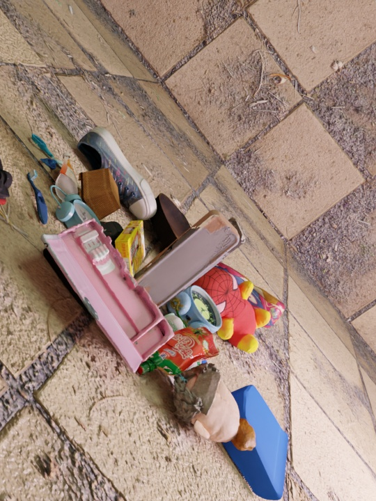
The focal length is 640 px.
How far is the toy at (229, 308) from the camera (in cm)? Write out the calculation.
Edge pixels: (211, 269), (257, 349)
Physical span ≈ 20.4 cm
Span in pixels = √((257 − 211)² + (349 − 269)²) = 92 px
Depth = focal length × physical span ÷ span in pixels = 640 × 20.4 ÷ 92 = 141.9 cm
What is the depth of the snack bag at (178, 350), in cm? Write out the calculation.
Edge pixels: (137, 372), (213, 336)
Physical span ≈ 13.5 cm
Span in pixels = √((213 − 137)² + (372 − 336)²) = 84 px
Depth = focal length × physical span ÷ span in pixels = 640 × 13.5 ÷ 84 = 102.9 cm
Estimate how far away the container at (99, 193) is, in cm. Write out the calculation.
Edge pixels: (91, 170), (100, 219)
Physical span ≈ 9.7 cm
Span in pixels = √((100 − 91)² + (219 − 170)²) = 50 px
Depth = focal length × physical span ÷ span in pixels = 640 × 9.7 ÷ 50 = 124.2 cm
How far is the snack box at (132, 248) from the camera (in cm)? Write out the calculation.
Edge pixels: (128, 223), (134, 275)
Physical span ≈ 9.8 cm
Span in pixels = √((134 − 128)² + (275 − 223)²) = 52 px
Depth = focal length × physical span ÷ span in pixels = 640 × 9.8 ÷ 52 = 120.6 cm
